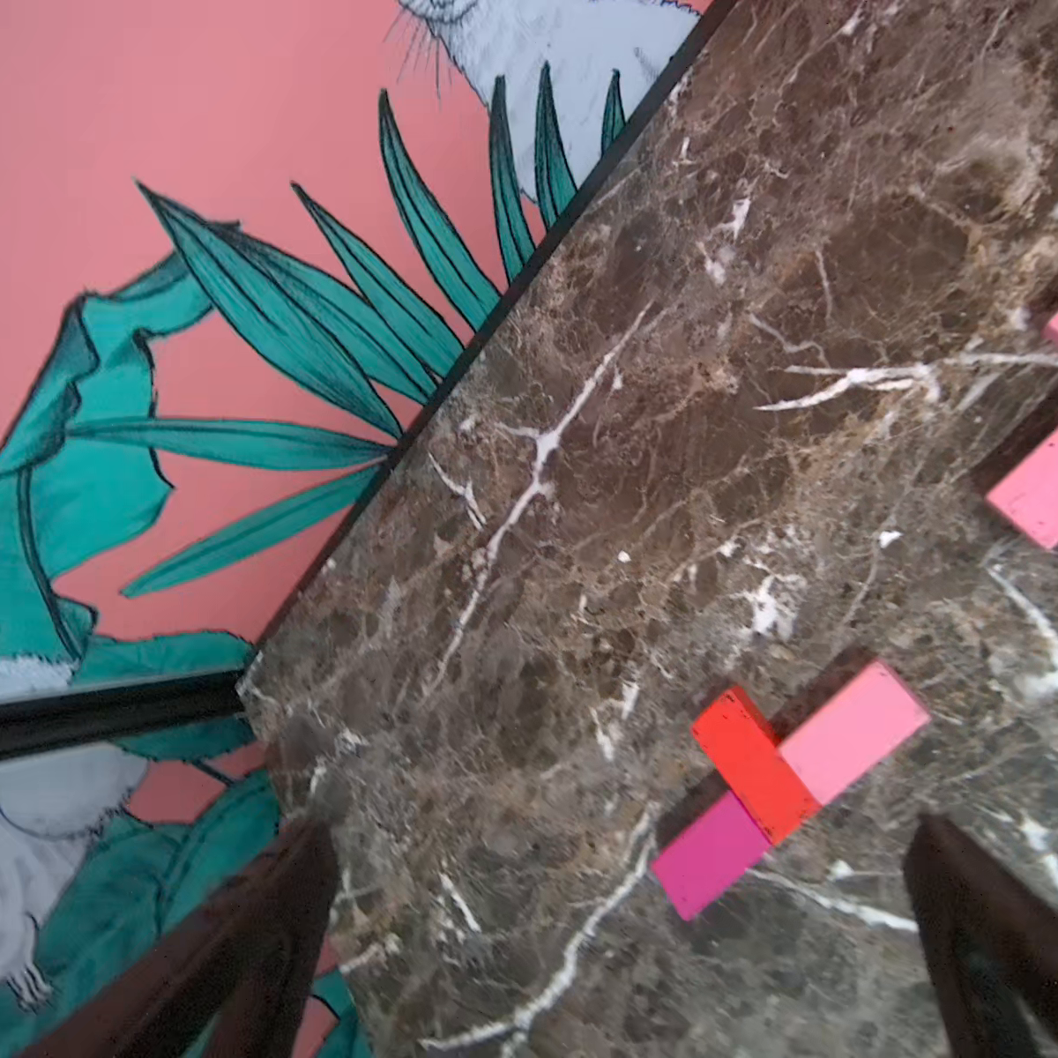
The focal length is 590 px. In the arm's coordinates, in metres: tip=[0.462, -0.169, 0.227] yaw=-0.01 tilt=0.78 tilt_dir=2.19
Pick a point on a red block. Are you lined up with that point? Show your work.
Red block: at (733, 733)
Spot straight below the gripper: (840, 690)
Offset right in the image ≈ -0.050 m
Offset up in the image ≈ -0.021 m
Image right, in the arm's axes = (cos(yaw), sin(yaw)) = (cos(-0.01), sin(-0.01)) = (1.000, -0.010)
Image up, in the arm's axes = (-sin(yaw), cos(yaw)) = (0.010, 1.000)
Move = offset right × image right + offset up × image up = -0.050 × (1.000, -0.010) + (-0.021) × (0.010, 1.000) = (-0.050, -0.021) m
Target = tip + move = (0.462, -0.169) + (-0.050, -0.021) = (0.412, -0.190) m
Length of the move = √((-0.050)² + (-0.021)²) = 0.054 m
Lined up (within 0.02 m)? 0.054 ≥ 0.02, so no
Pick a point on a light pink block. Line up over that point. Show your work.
Light pink block: at (857, 729)
Spot straight below the gripper: (840, 690)
Offset right in the image ≈ 0.006 m
Offset up in the image ≈ -0.015 m
Image right, in the arm's axes = (cos(yaw), sin(yaw)) = (cos(-0.01), sin(-0.01)) = (1.000, -0.010)
Image up, in the arm's axes = (-sin(yaw), cos(yaw)) = (0.010, 1.000)
Move = offset right × image right + offset up × image up = 0.006 × (1.000, -0.010) + (-0.015) × (0.010, 1.000) = (0.006, -0.015) m
Target = tip + move = (0.462, -0.169) + (0.006, -0.015) = (0.468, -0.184) m
Length of the move = √(0.006² + (-0.015)²) = 0.016 m
Lined up already (within 0.02 m)? 0.016 < 0.02, so yes
